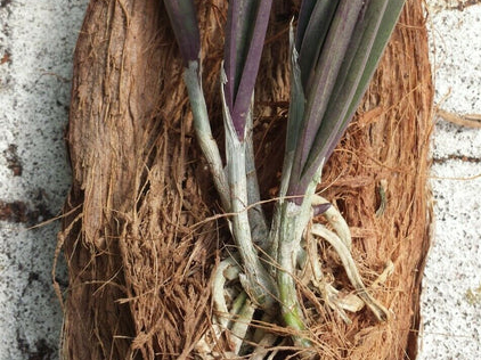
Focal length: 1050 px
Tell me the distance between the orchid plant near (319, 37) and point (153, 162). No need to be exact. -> 9 cm
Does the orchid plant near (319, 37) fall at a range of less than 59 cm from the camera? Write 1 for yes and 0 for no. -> 1
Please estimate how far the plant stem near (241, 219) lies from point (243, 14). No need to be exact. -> 7 cm
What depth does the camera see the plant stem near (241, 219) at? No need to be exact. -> 38 cm
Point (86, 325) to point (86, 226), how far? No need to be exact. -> 4 cm
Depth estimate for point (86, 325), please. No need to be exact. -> 39 cm
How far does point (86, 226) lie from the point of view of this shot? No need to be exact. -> 39 cm
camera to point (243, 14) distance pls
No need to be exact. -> 37 cm
